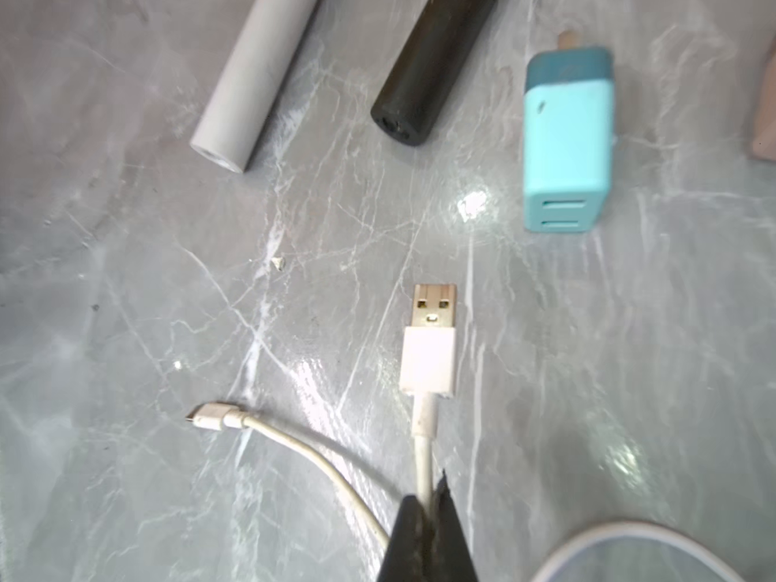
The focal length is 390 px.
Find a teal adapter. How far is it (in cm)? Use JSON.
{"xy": [568, 87], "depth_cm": 12.0}
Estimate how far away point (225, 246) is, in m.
0.19
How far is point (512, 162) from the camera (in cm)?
16.3
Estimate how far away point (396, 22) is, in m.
0.19
